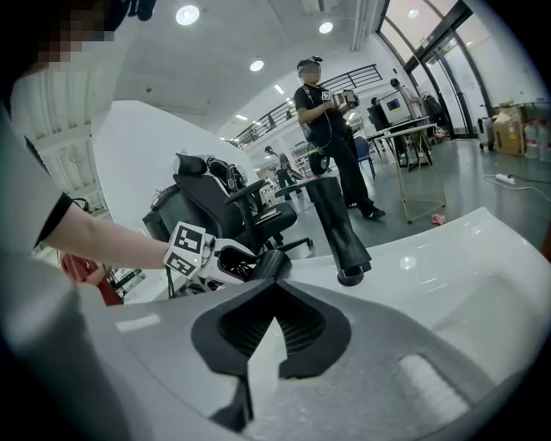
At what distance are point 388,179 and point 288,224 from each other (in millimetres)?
1970

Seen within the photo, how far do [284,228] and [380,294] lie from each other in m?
0.644

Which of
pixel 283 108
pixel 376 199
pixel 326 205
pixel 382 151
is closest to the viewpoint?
pixel 326 205

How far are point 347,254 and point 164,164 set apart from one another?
283.9 cm

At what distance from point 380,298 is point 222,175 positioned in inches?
83.35

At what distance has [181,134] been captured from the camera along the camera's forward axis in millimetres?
2186

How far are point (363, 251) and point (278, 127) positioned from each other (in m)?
5.993

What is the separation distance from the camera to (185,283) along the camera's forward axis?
0.529m

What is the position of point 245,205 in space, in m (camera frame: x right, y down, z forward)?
(-0.159, -0.057, 0.667)

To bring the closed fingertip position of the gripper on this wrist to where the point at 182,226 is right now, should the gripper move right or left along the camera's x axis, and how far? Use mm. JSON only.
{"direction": "left", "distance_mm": 180}

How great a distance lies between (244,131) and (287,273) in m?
6.667

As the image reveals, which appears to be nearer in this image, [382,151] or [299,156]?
[382,151]

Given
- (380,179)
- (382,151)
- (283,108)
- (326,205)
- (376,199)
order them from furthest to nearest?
1. (283,108)
2. (382,151)
3. (380,179)
4. (376,199)
5. (326,205)

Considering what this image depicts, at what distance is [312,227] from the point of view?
1533 millimetres

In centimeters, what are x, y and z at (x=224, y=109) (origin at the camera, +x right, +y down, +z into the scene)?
(-234.6, -480.4, 466.5)

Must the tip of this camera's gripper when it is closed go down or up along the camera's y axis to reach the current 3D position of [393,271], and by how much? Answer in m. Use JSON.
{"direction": "down", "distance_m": 0.036}

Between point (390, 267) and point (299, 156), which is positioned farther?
point (299, 156)

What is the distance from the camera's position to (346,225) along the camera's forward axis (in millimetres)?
143

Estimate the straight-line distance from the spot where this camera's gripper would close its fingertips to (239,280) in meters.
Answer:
0.180

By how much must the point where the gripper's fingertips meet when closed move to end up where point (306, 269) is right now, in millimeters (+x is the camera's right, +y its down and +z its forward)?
(73, 61, 158)

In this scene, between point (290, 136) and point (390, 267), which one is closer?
point (390, 267)

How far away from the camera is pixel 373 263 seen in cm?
19.2

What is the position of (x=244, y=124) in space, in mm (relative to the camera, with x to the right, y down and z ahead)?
(-1500, -4273, 5229)

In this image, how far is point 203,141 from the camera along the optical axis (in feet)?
8.895

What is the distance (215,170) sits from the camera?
1.840 metres

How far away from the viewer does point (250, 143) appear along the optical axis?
17.785ft

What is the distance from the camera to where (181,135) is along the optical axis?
2.178 meters
